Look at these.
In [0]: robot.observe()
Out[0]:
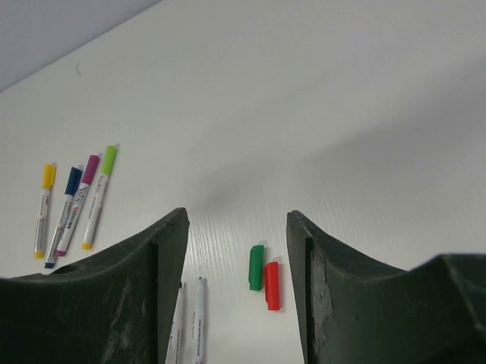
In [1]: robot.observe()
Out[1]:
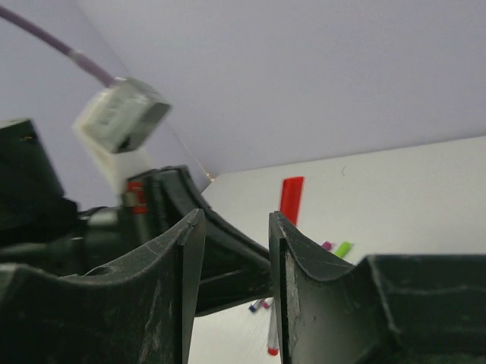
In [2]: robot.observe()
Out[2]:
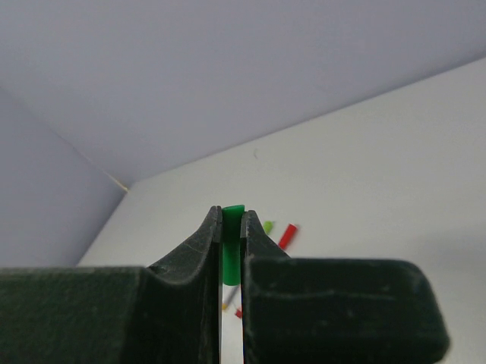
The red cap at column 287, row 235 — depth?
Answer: about 41.0cm
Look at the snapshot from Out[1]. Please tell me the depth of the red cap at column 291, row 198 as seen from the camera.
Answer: about 20.5cm
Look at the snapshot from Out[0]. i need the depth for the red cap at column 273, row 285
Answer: about 26.7cm
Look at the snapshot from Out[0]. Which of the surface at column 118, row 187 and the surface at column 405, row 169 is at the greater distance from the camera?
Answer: the surface at column 118, row 187
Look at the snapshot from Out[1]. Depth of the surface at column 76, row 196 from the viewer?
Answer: about 76.1cm
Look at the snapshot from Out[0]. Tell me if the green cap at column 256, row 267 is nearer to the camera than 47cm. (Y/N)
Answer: Y
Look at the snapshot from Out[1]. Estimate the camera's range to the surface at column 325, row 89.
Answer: about 59.5cm
